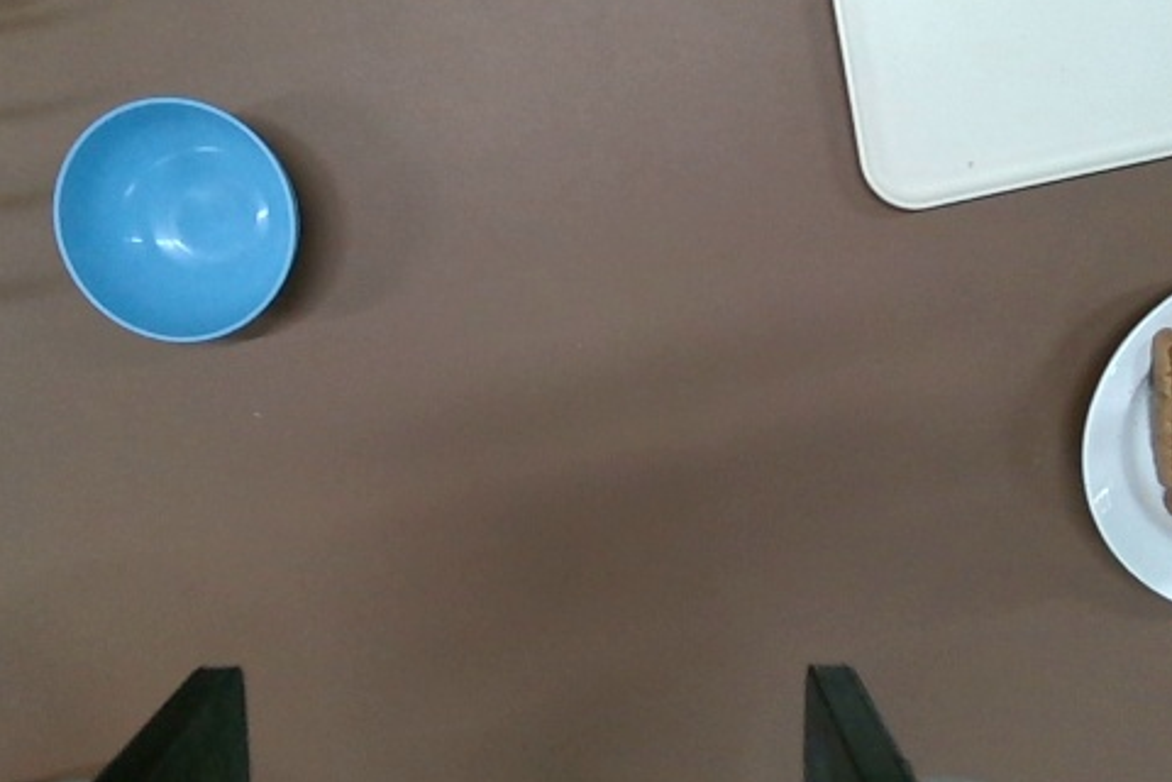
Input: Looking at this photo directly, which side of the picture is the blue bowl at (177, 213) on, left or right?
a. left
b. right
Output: a.
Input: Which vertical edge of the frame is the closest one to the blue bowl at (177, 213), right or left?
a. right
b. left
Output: b.
